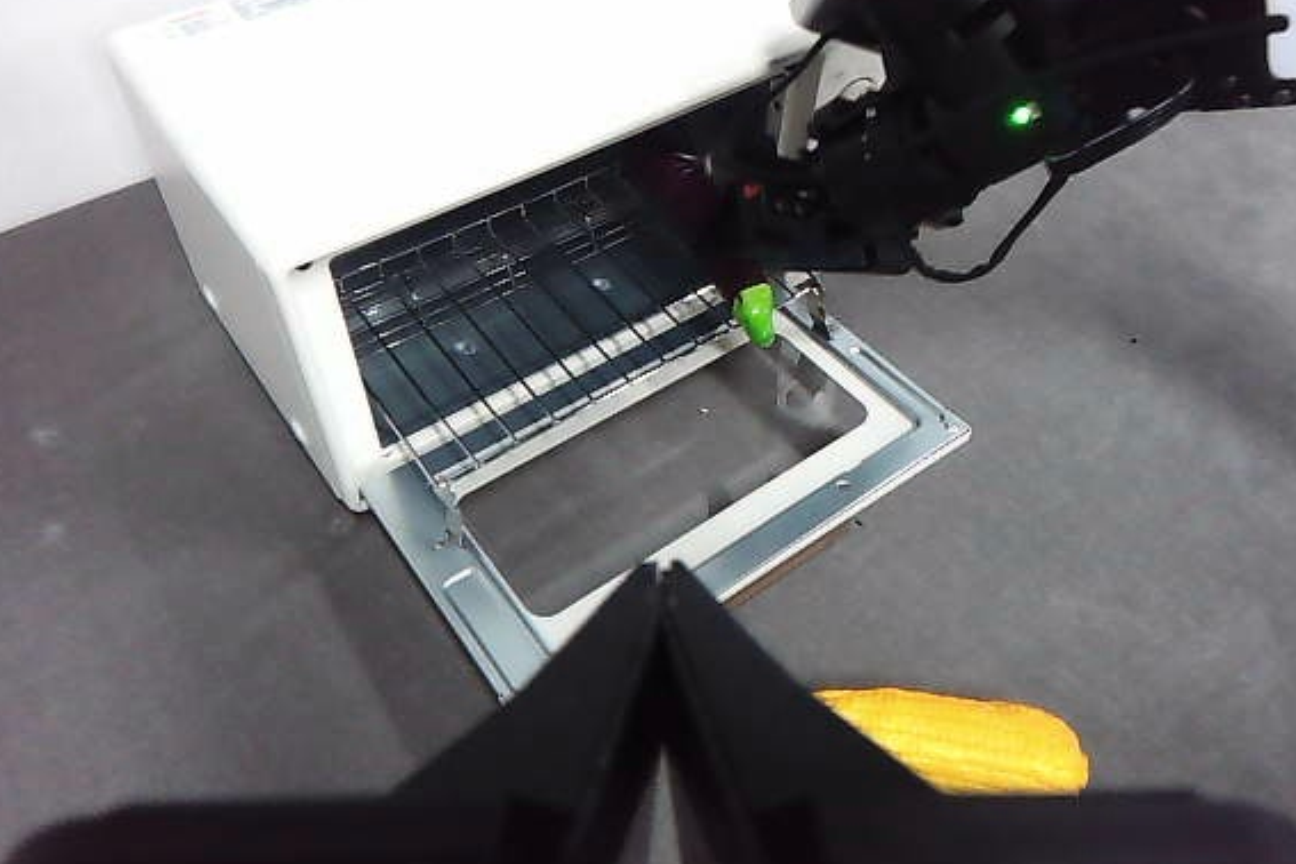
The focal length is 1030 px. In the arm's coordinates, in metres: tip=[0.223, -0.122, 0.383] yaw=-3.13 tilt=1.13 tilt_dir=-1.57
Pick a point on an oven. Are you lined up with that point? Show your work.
Oven: pixel (437, 69)
Going straight down, the gripper lands: below the picture
Gap right in the picture ≈ -0.105 m
Gap up in the picture ≈ 0.395 m
Picture right, in the arm's axes = (cos(yaw), sin(yaw)) = (cos(-3.13), sin(-3.13)) = (-1.000, -0.012)
Picture up, in the arm's axes = (-sin(yaw), cos(yaw)) = (0.012, -1.000)
Move = gap right × picture right + gap up × picture up = -0.105 × (-1.000, -0.012) + 0.395 × (0.012, -1.000) = (0.110, -0.394) m
Target = tip + move = (0.223, -0.122) + (0.110, -0.394) = (0.333, -0.516) m
Distance to move = √(0.110² + (-0.394)²) = 0.409 m
Lined up (within 0.02 m)? 0.409 ≥ 0.02, so no
